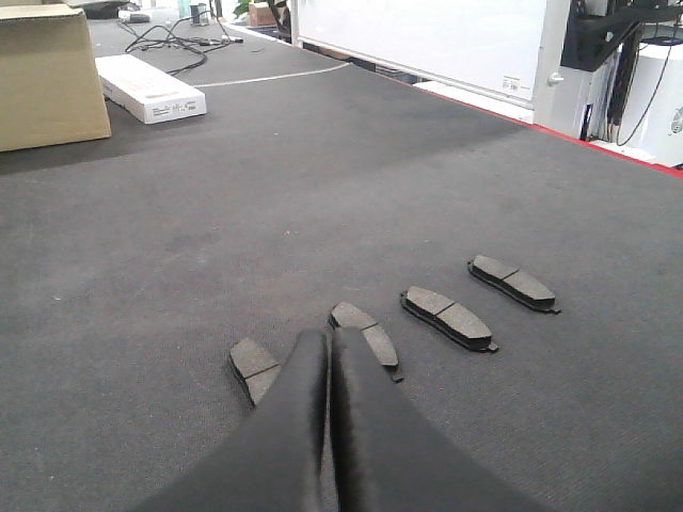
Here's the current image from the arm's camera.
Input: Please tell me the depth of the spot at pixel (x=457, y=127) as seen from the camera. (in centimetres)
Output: 108
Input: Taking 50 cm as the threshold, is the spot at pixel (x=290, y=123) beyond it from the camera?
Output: yep
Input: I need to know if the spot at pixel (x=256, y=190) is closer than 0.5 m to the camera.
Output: nope
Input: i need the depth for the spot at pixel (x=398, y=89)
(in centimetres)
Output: 136
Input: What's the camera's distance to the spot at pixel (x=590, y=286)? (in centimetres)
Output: 58
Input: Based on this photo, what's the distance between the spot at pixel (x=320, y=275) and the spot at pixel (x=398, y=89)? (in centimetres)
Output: 88
